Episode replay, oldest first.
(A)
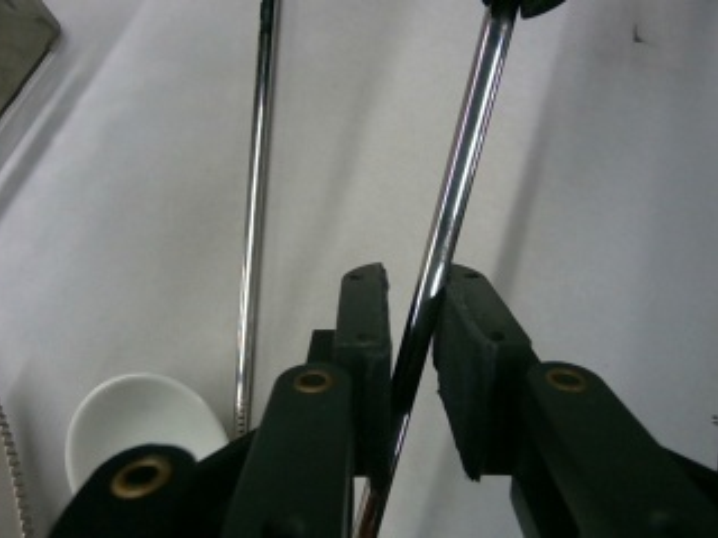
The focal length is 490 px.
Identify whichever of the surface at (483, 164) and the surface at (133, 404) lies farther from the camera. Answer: The surface at (483, 164).
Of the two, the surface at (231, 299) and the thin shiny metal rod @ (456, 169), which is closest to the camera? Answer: The thin shiny metal rod @ (456, 169).
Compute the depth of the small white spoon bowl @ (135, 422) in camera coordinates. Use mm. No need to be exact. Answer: 144 millimeters.
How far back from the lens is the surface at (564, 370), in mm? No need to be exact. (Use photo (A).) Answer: 70 millimeters.
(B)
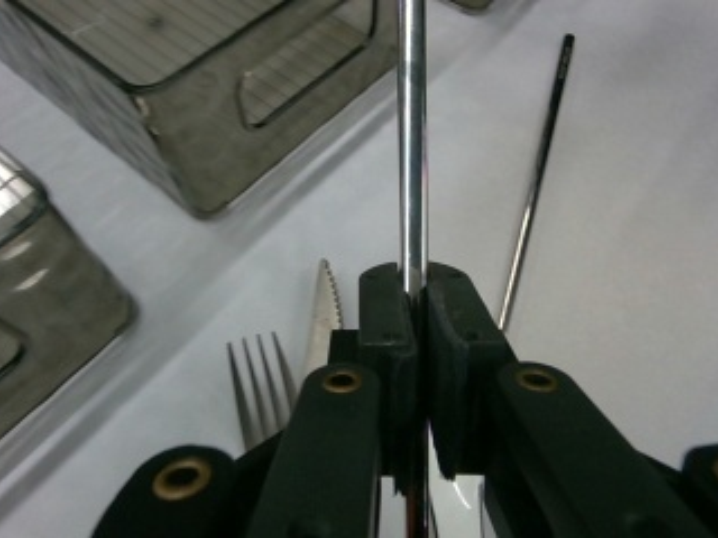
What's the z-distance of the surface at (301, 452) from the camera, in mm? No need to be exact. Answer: 58 millimeters.
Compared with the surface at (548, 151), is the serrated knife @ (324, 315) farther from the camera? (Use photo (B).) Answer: No.
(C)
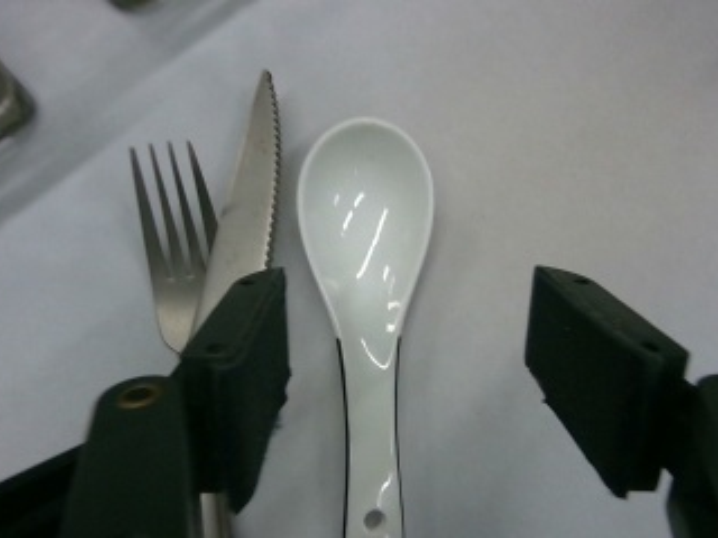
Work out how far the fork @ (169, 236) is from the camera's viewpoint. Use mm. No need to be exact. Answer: 156 millimeters.
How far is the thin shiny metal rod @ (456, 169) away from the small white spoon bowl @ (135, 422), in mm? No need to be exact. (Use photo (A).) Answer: 119 millimeters.
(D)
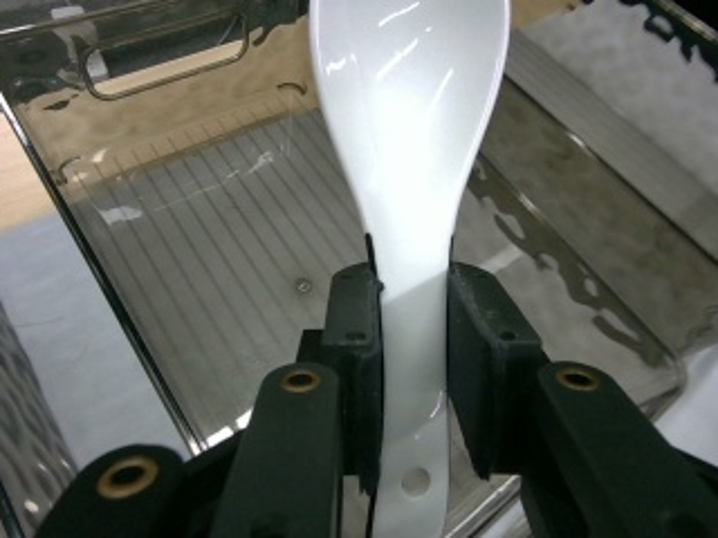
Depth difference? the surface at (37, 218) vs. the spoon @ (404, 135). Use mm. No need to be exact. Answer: 154 millimeters.
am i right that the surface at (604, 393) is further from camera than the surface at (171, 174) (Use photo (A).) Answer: No.
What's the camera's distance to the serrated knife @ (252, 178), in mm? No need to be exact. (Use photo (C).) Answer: 153 millimeters.
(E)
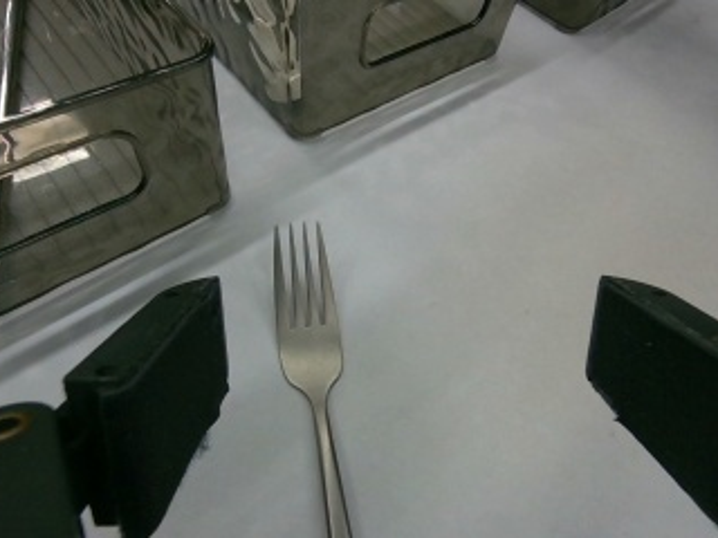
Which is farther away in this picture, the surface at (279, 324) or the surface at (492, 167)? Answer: The surface at (492, 167).
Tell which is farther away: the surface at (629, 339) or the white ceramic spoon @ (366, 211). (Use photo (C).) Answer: The white ceramic spoon @ (366, 211).
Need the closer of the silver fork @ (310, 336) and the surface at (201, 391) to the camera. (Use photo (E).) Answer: The surface at (201, 391).
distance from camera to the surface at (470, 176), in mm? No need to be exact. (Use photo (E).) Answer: 244 millimeters.
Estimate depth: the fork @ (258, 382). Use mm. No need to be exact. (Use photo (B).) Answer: 189 millimeters.
